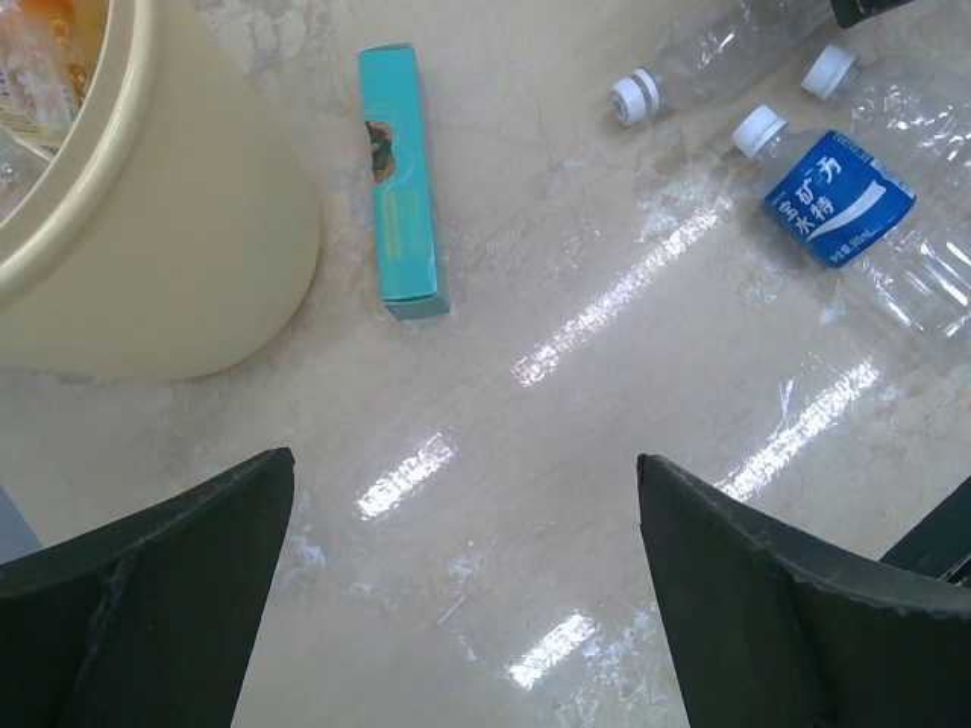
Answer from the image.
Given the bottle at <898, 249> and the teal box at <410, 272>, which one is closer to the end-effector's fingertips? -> The teal box
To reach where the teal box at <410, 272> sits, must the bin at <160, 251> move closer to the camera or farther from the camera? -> Farther
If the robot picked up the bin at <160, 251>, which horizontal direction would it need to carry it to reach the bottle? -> Right
